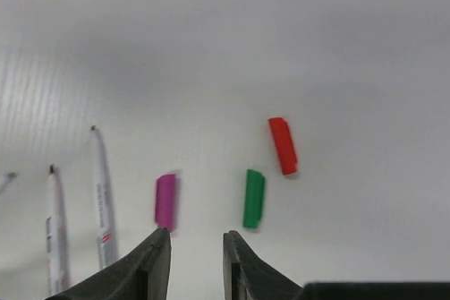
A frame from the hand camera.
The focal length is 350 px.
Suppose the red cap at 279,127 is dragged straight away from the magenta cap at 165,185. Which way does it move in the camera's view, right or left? right
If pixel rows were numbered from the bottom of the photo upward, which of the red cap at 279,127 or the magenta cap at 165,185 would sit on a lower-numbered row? the magenta cap
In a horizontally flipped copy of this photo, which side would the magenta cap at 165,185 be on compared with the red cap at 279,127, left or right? right
